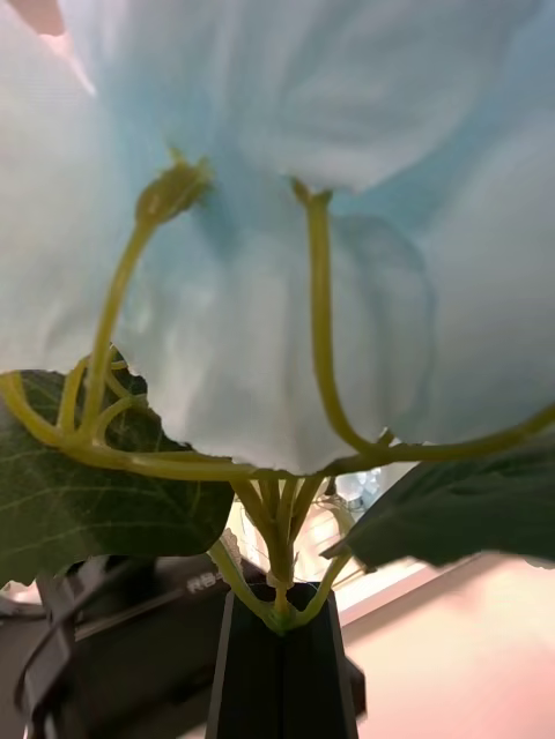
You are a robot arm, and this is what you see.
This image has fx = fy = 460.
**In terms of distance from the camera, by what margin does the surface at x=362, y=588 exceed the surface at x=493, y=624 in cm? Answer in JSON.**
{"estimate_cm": 11.3}

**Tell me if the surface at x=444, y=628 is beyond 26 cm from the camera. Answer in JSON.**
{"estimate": true}

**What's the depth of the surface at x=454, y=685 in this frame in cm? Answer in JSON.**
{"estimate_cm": 45.0}

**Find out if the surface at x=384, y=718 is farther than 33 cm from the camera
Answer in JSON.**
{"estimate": true}

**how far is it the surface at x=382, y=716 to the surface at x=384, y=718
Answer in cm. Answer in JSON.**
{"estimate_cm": 0.3}

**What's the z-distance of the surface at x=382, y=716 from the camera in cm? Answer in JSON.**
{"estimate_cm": 45.4}

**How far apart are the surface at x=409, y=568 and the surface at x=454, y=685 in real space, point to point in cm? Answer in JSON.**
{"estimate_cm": 13.1}

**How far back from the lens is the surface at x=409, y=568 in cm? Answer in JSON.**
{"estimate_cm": 55.9}

